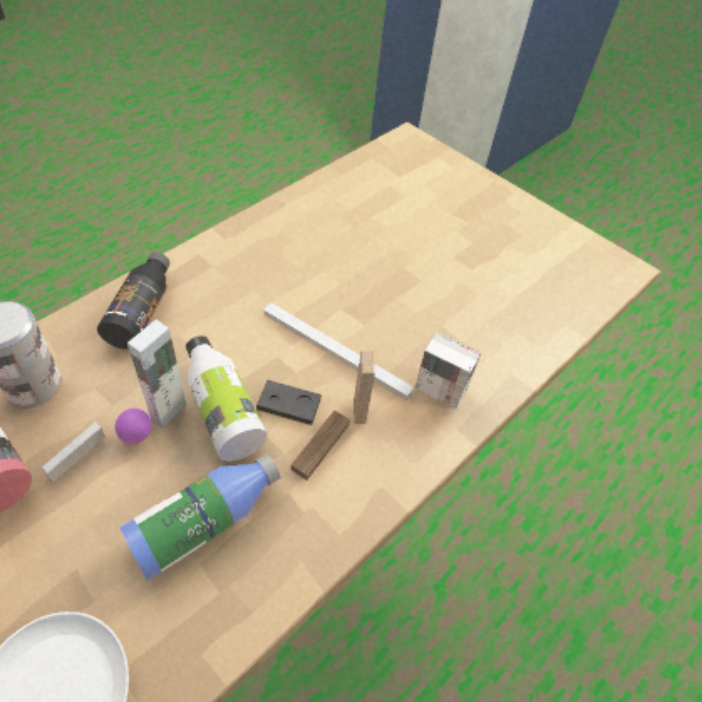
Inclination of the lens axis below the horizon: 53 deg
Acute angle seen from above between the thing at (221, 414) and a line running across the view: 62 deg
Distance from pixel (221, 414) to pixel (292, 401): 9.9 centimeters
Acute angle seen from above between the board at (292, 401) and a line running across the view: 15 deg
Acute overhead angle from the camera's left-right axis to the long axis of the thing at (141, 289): 79 deg
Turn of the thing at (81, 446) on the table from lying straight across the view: 54 deg
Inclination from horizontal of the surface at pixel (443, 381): 90 deg
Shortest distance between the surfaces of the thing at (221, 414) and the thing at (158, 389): 0.8 centimeters
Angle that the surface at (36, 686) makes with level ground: 0 deg
